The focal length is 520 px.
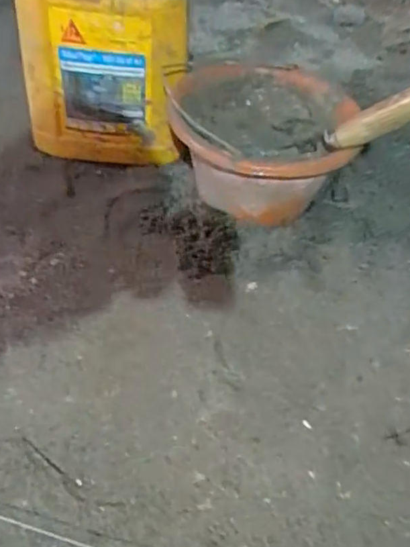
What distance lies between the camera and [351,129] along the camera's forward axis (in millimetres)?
592

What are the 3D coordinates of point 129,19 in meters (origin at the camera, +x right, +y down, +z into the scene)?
(-0.097, -0.327, 0.691)

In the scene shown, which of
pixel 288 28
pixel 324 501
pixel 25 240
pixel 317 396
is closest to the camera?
pixel 324 501

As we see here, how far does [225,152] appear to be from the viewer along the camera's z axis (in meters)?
0.601

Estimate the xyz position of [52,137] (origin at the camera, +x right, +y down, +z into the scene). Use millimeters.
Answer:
(-237, -210, 833)

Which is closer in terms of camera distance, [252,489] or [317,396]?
[252,489]

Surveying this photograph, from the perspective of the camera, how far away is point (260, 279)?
2.225 feet

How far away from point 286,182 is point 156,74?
244 millimetres

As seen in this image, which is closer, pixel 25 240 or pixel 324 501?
pixel 324 501

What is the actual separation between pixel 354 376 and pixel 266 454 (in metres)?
0.145

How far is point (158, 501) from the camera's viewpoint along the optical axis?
0.508 m

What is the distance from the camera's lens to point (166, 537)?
1.603 feet

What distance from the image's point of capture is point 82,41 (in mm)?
712

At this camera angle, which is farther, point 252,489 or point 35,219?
point 35,219

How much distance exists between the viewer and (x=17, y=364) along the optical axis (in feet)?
1.974

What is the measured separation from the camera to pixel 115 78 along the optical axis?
749 mm

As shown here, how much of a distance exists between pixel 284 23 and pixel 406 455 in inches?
38.08

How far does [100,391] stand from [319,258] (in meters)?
0.335

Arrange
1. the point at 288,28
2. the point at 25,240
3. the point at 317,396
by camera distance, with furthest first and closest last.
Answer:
the point at 288,28
the point at 25,240
the point at 317,396

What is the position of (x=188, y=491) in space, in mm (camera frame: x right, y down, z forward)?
(-17, 219, 516)

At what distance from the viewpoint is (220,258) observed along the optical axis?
27.14 inches

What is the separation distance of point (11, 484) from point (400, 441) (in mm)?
401

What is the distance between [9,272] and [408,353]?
51.4cm
